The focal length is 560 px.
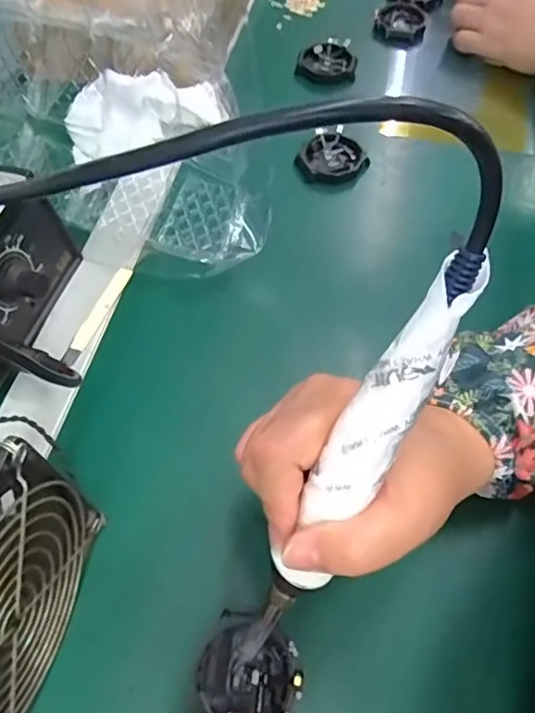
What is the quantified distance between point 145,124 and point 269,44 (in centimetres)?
16.4

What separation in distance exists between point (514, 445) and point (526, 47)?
1.319ft

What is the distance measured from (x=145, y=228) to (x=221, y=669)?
27.9cm

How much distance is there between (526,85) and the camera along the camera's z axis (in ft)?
1.636

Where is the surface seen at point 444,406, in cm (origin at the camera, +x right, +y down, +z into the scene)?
(8.7, 2.4, 27.2)

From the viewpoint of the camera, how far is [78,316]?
37.8 centimetres

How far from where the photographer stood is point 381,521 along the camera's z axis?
0.202m

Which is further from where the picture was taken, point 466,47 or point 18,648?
point 466,47

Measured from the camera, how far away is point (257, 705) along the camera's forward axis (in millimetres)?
264

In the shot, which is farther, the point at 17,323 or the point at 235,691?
the point at 17,323

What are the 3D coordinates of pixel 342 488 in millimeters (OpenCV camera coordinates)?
(26, 47, 198)

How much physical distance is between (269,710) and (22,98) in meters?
0.435

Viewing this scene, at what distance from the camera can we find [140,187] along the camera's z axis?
1.343 ft

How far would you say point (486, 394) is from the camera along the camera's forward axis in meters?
0.266

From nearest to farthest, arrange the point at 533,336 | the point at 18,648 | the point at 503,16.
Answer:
the point at 18,648 < the point at 533,336 < the point at 503,16

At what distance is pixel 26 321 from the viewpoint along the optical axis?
1.171 feet

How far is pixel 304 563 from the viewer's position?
0.658ft

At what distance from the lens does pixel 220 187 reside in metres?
0.398

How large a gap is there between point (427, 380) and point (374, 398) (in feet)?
0.061

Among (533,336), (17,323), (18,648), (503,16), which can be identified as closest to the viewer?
(18,648)

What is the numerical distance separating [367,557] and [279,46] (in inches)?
19.93

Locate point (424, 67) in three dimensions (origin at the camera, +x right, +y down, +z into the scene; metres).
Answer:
(0.155, -0.285, 0.539)

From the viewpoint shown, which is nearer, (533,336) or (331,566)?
(331,566)
